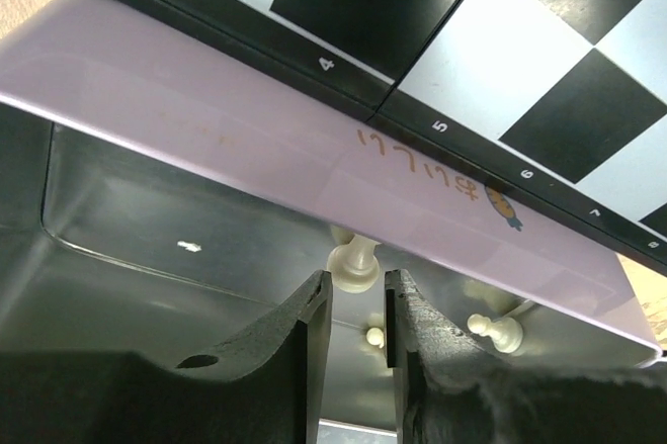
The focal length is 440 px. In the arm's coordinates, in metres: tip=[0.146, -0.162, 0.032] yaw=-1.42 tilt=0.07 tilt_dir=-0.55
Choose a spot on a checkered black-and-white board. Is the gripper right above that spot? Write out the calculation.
Checkered black-and-white board: at (608, 77)
Where the gripper would land: (364, 258)
Gap right in the image: about 0.060 m
Gap up in the image: about 0.072 m
Image right, in the arm's axes = (cos(yaw), sin(yaw)) = (cos(-1.42), sin(-1.42)) = (0.150, -0.989)
Image up, in the arm's axes = (-sin(yaw), cos(yaw)) = (0.989, 0.150)
Move = gap right * image right + gap up * image up = 0.060 * (0.150, -0.989) + 0.072 * (0.989, 0.150) = (0.080, -0.049) m
Goal = tip + move = (0.146, -0.162) + (0.080, -0.049) = (0.226, -0.211) m
Distance to move = sqrt(0.080^2 + (-0.049)^2) = 0.094 m
Lined up (within 0.02 m)? 0.094 >= 0.02, so no
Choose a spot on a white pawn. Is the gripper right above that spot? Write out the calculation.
White pawn: at (504, 330)
Where the gripper would land: (364, 258)
Gap right in the image: about 0.061 m
Gap up in the image: about -0.054 m
Image right, in the arm's axes = (cos(yaw), sin(yaw)) = (cos(-1.42), sin(-1.42)) = (0.150, -0.989)
Image up, in the arm's axes = (-sin(yaw), cos(yaw)) = (0.989, 0.150)
Move = gap right * image right + gap up * image up = 0.061 * (0.150, -0.989) + (-0.054) * (0.989, 0.150) = (-0.044, -0.068) m
Goal = tip + move = (0.146, -0.162) + (-0.044, -0.068) = (0.102, -0.230) m
Distance to move = sqrt((-0.044)^2 + (-0.068)^2) = 0.081 m
Lined up (within 0.02 m)? 0.081 >= 0.02, so no
